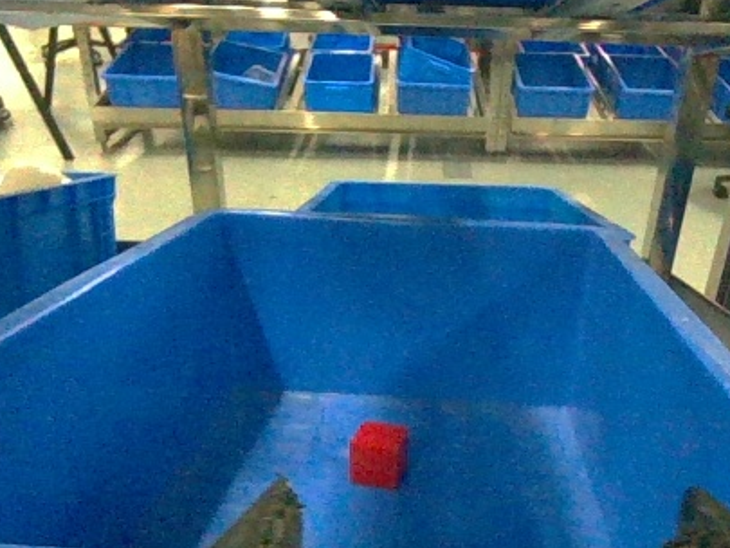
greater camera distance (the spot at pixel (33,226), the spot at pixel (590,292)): spot at pixel (33,226)
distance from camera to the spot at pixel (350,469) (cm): 53
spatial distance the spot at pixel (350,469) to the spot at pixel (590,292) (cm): 25
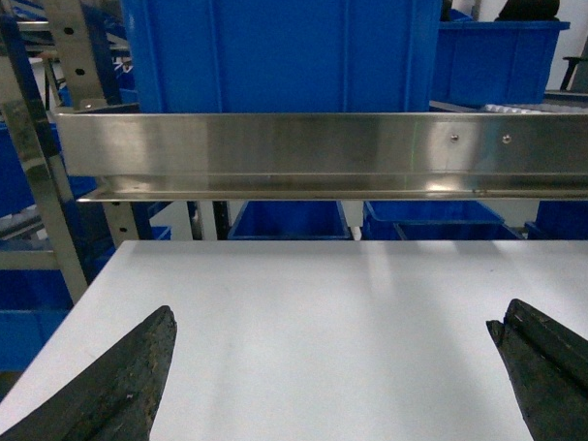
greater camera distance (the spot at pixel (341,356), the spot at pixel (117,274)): spot at pixel (117,274)
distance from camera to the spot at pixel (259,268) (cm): 49
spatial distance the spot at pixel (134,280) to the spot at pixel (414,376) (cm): 34
